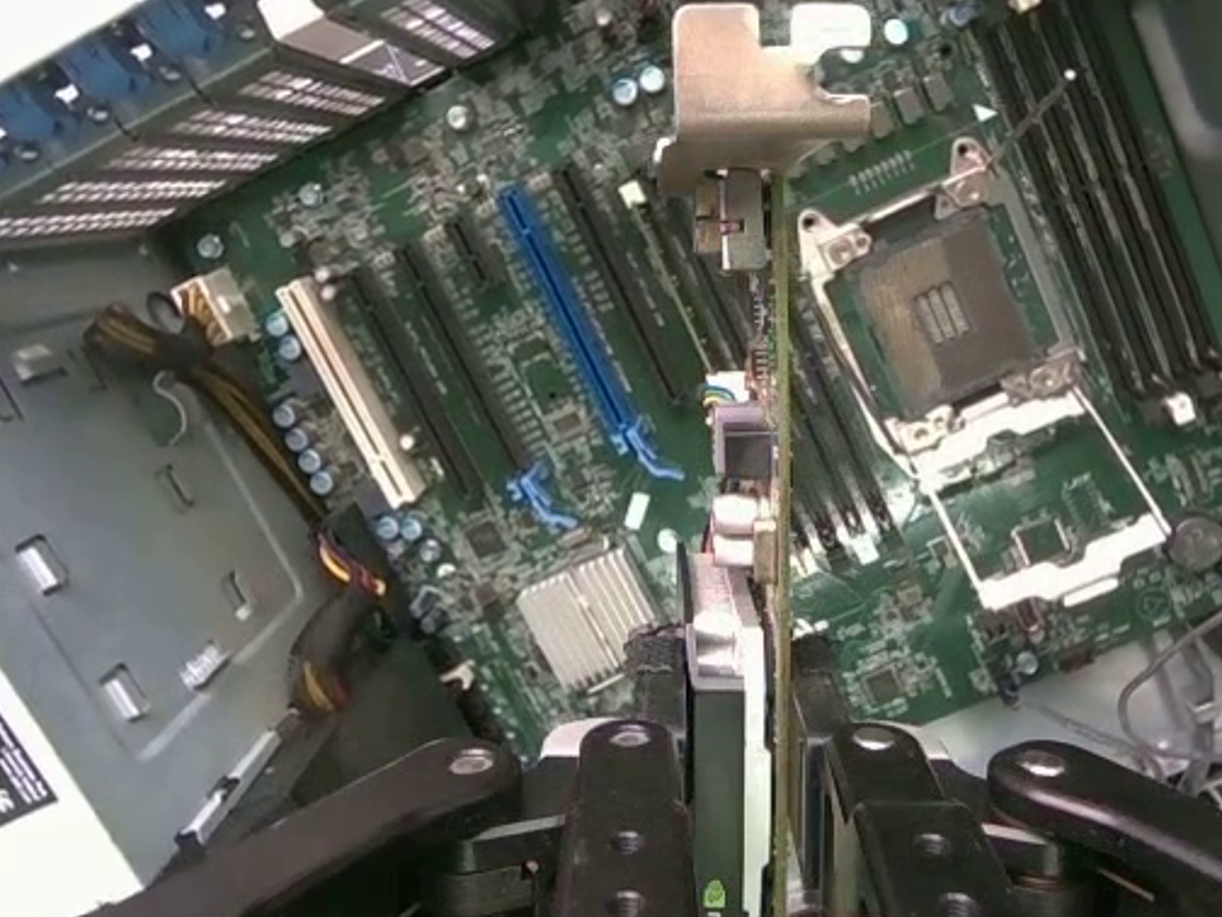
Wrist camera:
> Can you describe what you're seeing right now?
My black gripper is holding a circuit card with a metal bracket, edge-on, above a green board inside an open computer case.
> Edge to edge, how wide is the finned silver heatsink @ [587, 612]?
4.3 cm
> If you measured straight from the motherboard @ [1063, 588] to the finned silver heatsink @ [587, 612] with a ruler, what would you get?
16.2 cm
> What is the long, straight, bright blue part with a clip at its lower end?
An expansion card slot
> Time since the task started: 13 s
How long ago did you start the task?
I started the task 13 seconds ago.
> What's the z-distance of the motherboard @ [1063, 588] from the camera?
29.2 cm
